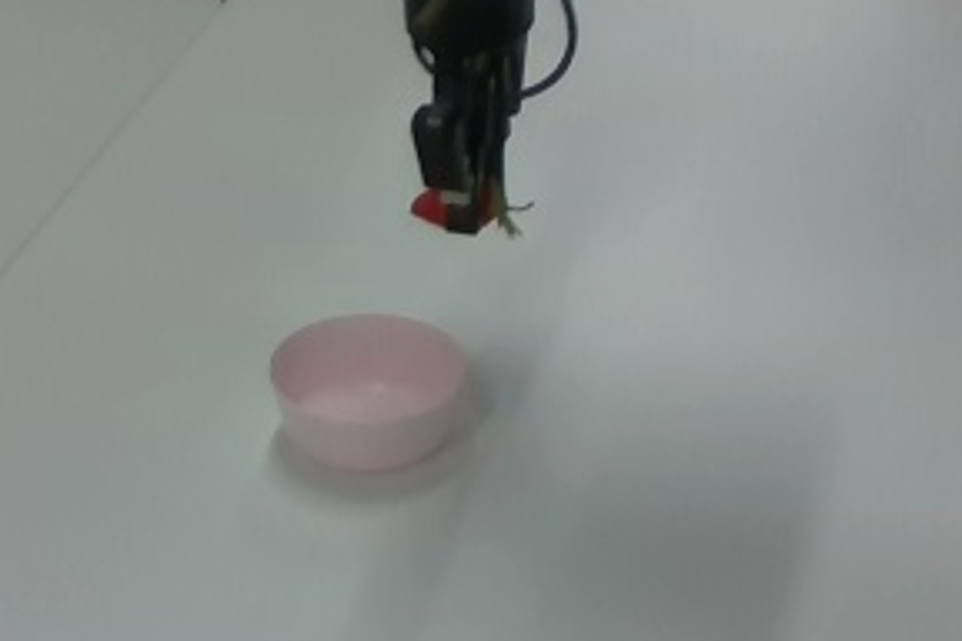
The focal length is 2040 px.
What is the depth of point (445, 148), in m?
1.161
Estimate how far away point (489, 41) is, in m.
1.144
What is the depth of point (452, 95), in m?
1.160
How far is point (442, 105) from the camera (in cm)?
115.7
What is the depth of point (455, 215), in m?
1.222
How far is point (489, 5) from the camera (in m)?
1.130
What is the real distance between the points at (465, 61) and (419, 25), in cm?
3.4
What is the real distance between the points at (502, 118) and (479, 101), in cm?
5.2
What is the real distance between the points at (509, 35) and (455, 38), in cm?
3.0
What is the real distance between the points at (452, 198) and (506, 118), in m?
0.064
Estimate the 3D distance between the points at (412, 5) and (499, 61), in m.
0.072
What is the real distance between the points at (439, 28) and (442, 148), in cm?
6.8
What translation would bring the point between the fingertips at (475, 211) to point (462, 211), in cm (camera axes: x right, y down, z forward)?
-1.3, 0.4, -3.7
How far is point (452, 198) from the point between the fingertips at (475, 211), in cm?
4.4
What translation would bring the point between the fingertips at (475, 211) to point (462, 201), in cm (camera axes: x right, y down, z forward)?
-1.4, -0.1, -4.2
